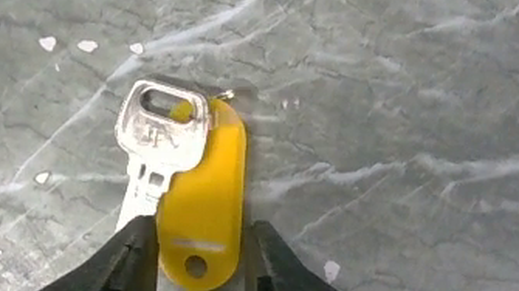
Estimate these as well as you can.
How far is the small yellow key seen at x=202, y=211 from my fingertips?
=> 4 mm
